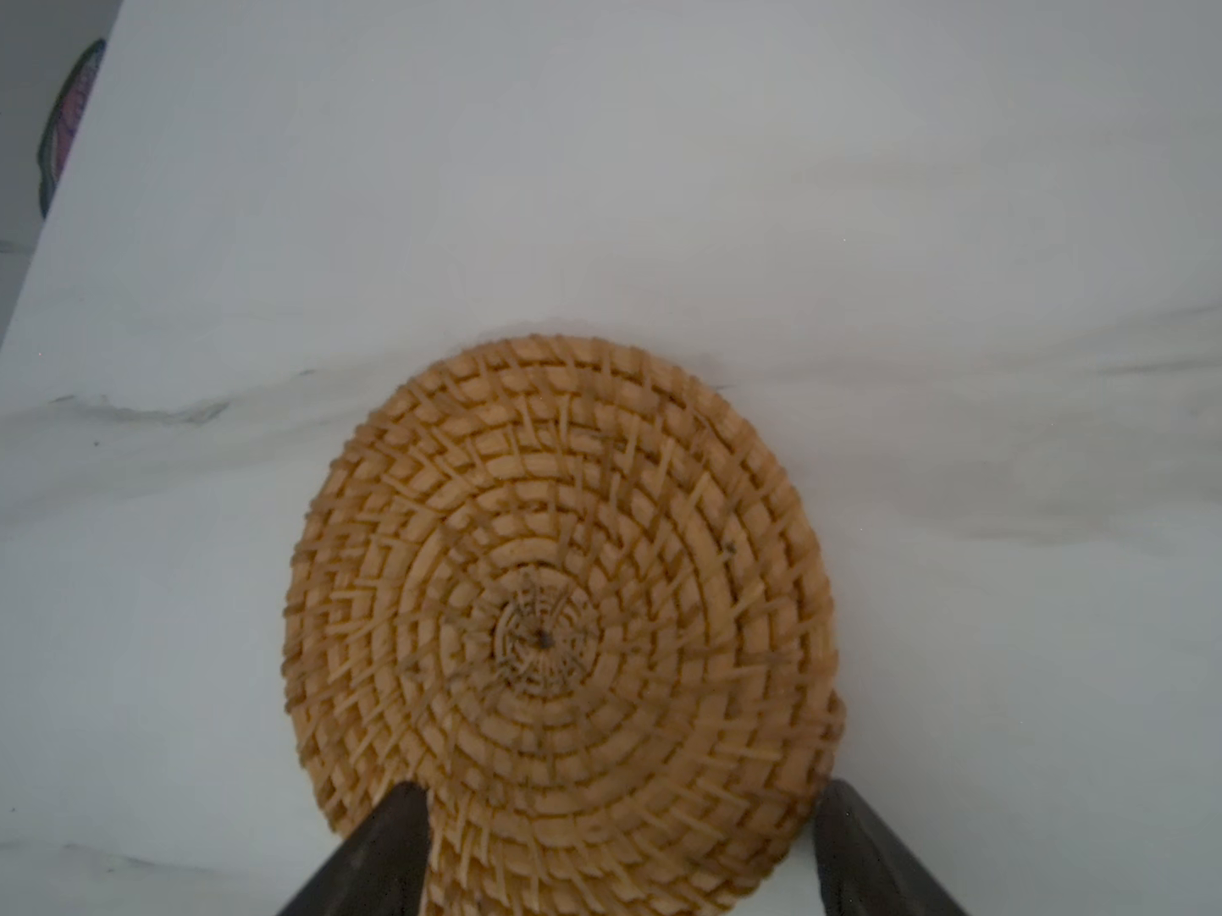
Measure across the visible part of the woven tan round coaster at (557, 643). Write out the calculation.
Real size: about 10.3 cm
Edges: (293, 717), (826, 579)
Apparent size = sqrt((826 - 293)^2 + (717 - 579)^2) = 551 px
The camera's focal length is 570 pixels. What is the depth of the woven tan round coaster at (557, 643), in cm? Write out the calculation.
Depth = focal length * real size / apparent size = 570 * 10.3 / 551 = 10.7 cm
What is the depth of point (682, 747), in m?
0.096
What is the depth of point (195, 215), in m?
0.132
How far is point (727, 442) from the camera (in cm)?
9.9
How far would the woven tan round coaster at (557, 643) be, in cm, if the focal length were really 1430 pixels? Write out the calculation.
Depth = focal length * real size / apparent size = 1430 * 10.3 / 551 = 26.7 cm
